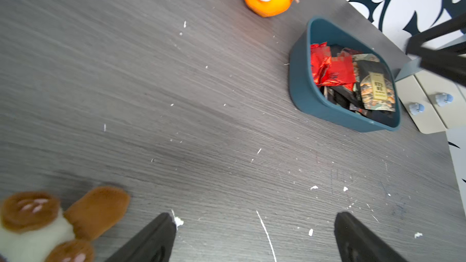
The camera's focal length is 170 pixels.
Question: Give the distance from the end effector fingertips to the blue box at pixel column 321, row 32. In centimetres, please.
Answer: 34.9 cm

